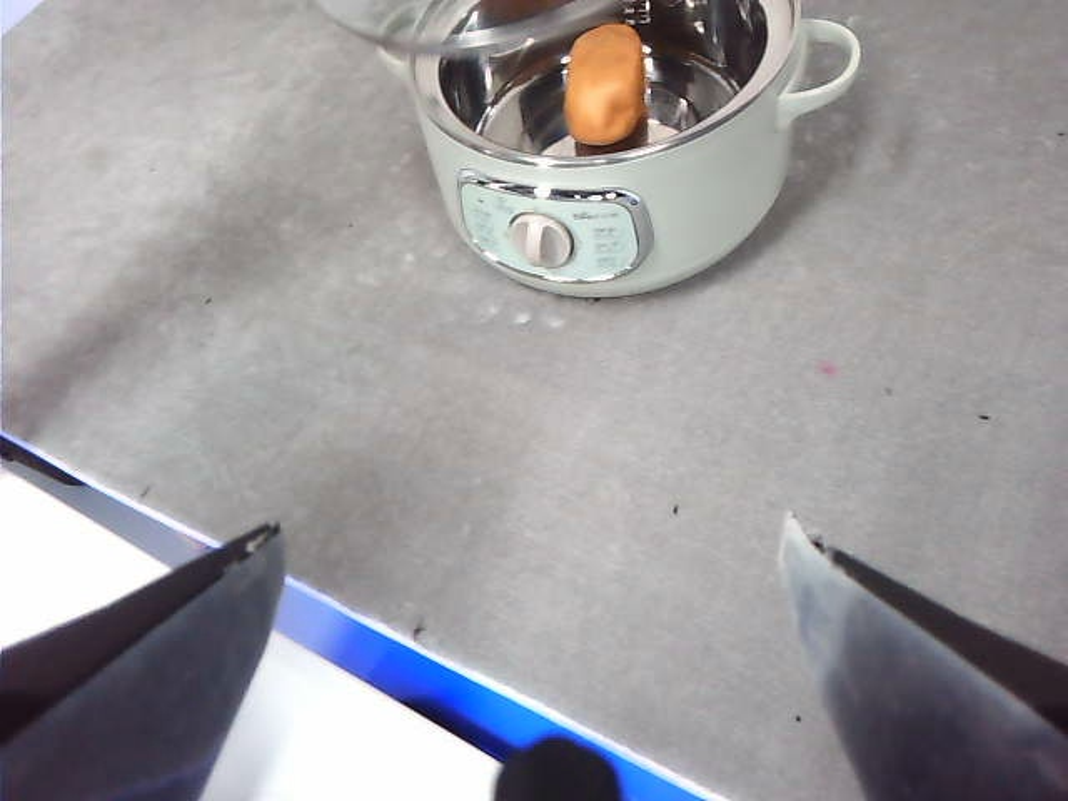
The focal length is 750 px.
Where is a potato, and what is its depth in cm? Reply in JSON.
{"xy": [608, 82], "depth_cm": 48.2}
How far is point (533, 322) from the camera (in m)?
0.522
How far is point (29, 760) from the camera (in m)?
0.071
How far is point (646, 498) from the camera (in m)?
0.446
